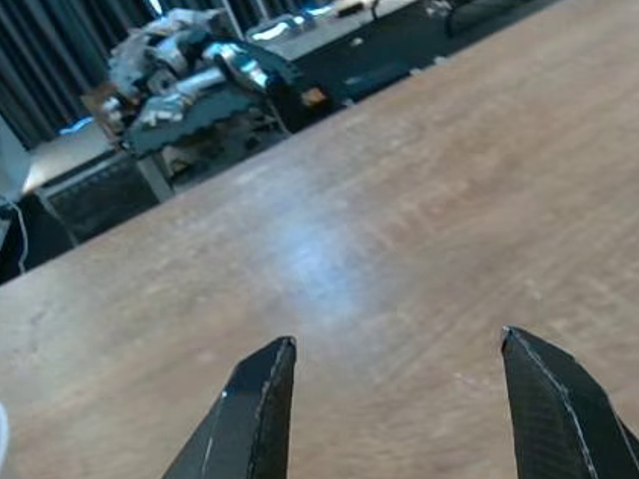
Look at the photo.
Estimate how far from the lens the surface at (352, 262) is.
roughly 34.2 centimeters
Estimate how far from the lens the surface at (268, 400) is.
roughly 8.5 centimeters
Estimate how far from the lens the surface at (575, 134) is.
roughly 36.1 centimeters
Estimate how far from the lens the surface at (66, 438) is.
roughly 30.9 centimeters
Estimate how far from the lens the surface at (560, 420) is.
roughly 7.8 centimeters
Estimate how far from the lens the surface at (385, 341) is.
roughly 27.4 centimeters
